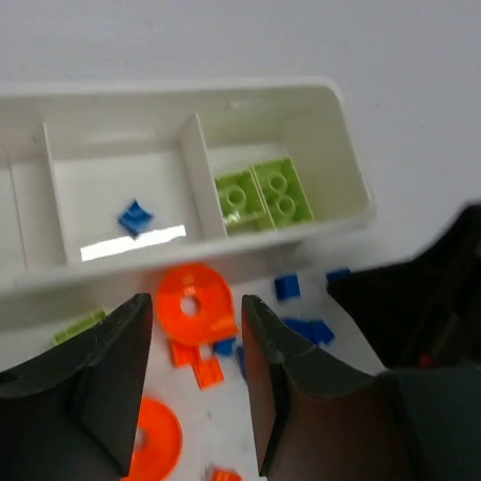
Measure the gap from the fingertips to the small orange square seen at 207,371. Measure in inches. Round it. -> 5 in.
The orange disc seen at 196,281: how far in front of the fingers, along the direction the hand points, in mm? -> 66 mm.
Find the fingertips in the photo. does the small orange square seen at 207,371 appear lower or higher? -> Lower.
